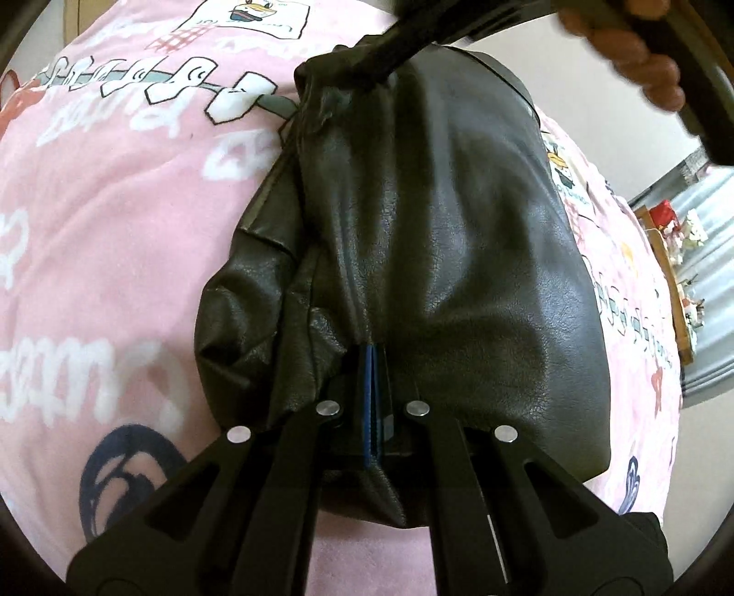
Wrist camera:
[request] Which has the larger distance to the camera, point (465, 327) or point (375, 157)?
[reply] point (375, 157)
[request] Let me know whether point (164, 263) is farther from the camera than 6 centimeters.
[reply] yes
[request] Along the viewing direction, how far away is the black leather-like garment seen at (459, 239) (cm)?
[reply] 12.2
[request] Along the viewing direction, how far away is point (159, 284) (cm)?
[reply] 11.1
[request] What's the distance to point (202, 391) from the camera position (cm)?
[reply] 10.4
